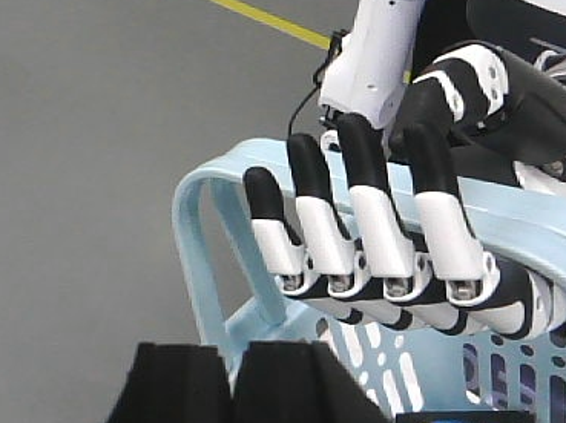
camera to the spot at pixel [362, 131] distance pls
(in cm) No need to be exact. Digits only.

25

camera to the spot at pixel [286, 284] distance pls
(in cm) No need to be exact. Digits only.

27

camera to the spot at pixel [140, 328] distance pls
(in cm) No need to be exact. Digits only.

141

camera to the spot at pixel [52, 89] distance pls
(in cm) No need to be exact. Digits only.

201

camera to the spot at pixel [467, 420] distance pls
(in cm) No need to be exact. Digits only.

47

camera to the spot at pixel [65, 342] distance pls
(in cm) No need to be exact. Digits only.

138

